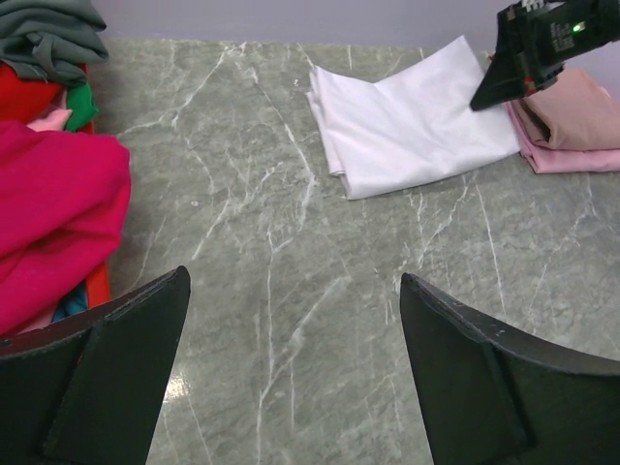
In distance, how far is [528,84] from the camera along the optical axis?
1.405 feet

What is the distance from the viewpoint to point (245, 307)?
37.3 centimetres

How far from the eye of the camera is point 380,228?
465 mm

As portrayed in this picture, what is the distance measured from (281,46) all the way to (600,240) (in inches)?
22.32

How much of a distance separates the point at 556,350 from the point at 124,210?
11.27 inches

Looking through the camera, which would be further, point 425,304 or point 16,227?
point 16,227

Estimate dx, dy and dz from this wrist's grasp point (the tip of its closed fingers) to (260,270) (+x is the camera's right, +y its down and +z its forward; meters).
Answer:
(-0.045, 0.020, 0.247)

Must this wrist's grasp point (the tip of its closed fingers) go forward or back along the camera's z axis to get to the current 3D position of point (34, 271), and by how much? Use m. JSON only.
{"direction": "forward", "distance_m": 0.090}

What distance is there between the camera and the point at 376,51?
0.642 m

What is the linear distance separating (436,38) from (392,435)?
2.166 ft

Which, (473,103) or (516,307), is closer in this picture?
(516,307)

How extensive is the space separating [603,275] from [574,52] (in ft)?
1.035

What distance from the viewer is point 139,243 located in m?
0.375

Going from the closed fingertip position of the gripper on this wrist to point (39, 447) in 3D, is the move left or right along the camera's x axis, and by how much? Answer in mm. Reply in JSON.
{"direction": "left", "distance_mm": 45}

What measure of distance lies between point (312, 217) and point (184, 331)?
0.619ft

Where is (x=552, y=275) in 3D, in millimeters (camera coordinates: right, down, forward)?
(328, 55, 505)

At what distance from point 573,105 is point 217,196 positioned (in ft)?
2.011

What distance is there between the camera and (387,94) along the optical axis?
56.0 centimetres

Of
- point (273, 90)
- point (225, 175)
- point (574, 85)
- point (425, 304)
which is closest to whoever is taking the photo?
point (425, 304)

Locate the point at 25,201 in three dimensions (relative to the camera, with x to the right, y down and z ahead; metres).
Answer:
(-0.190, -0.022, 0.252)

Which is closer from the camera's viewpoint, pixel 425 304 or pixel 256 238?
pixel 425 304

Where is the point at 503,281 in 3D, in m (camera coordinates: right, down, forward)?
(0.246, 0.059, 0.477)

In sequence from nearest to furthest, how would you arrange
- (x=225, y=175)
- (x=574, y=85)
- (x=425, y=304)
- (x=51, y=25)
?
(x=425, y=304) < (x=51, y=25) < (x=225, y=175) < (x=574, y=85)

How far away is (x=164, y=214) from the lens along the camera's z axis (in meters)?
0.398

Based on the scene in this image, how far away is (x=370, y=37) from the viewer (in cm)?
63.7

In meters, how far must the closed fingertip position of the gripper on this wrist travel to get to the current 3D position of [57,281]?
0.185

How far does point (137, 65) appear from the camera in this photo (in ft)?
1.594
